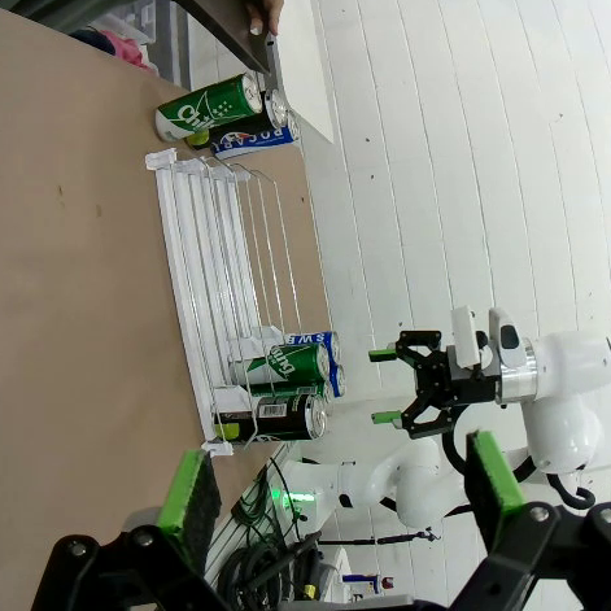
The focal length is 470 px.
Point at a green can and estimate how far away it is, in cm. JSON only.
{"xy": [301, 365], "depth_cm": 60.8}
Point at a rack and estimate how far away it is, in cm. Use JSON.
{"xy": [230, 261], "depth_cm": 69.0}
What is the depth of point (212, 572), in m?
0.743
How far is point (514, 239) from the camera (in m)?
1.969
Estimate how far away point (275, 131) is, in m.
0.605
